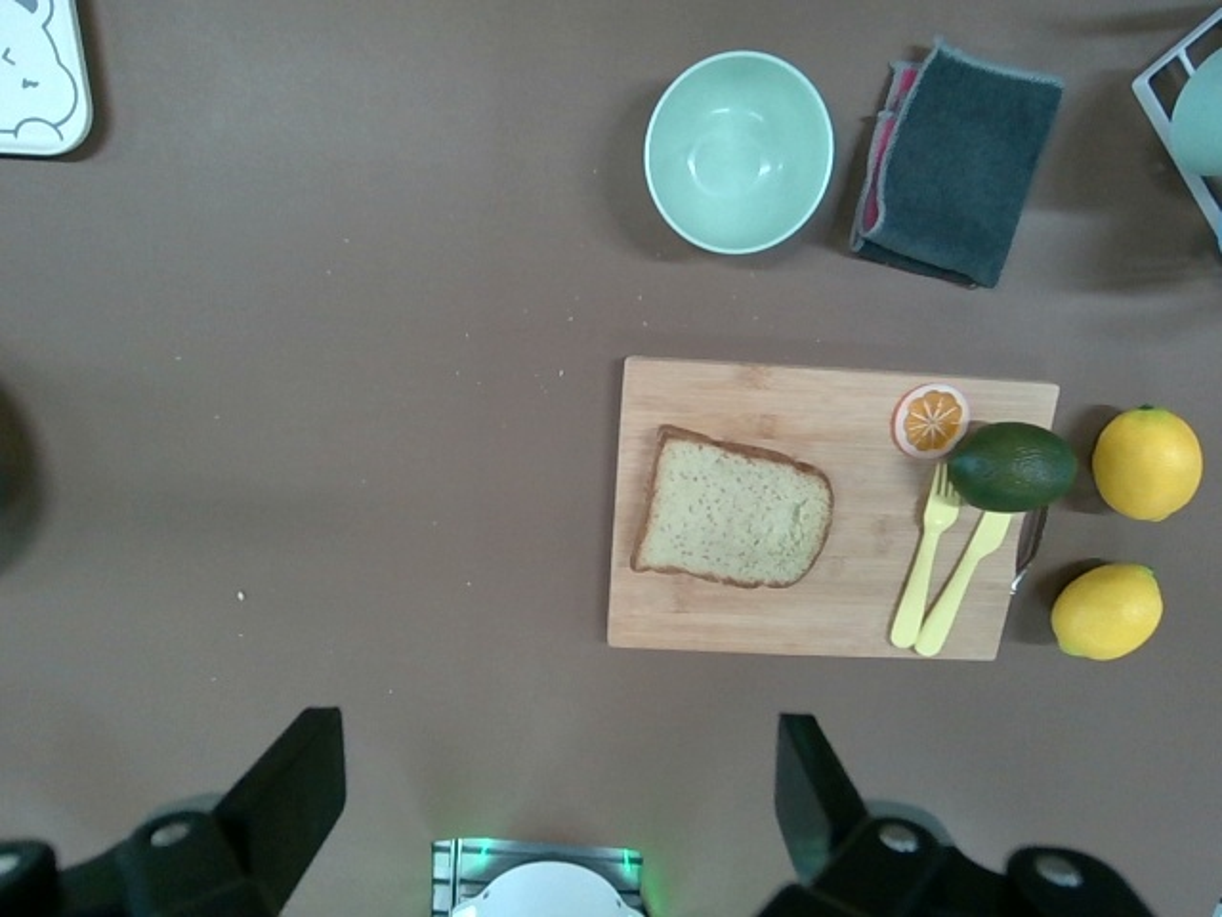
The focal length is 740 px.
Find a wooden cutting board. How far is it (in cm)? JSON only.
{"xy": [825, 419], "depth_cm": 55.4}
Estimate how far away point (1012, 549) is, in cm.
58.8
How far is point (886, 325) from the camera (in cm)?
54.8
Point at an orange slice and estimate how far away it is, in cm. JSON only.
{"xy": [930, 419], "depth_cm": 55.0}
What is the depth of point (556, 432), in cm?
56.8
